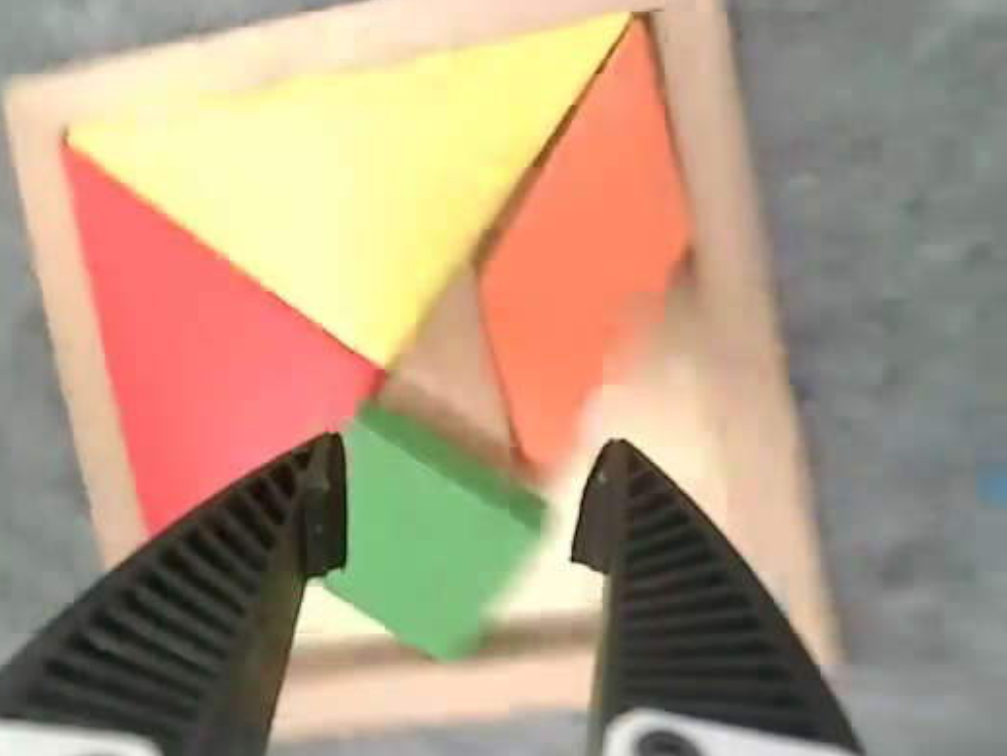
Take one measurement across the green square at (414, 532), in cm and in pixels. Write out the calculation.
Real span ≈ 3.4 cm
Edges: (366, 614), (462, 454)
Span in the image = √((462 - 366)² + (614 - 454)²) = 187 px
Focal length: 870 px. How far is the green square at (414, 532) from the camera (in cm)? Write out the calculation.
Distance from the camera = focal length × real span / span in the image = 870 × 3.4 / 187 = 15.8 cm
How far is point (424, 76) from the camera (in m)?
0.143
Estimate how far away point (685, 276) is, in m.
0.146
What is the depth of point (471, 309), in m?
0.145
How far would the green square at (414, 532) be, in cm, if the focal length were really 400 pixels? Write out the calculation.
Distance from the camera = focal length × real span / span in the image = 400 × 3.4 / 187 = 7.3 cm
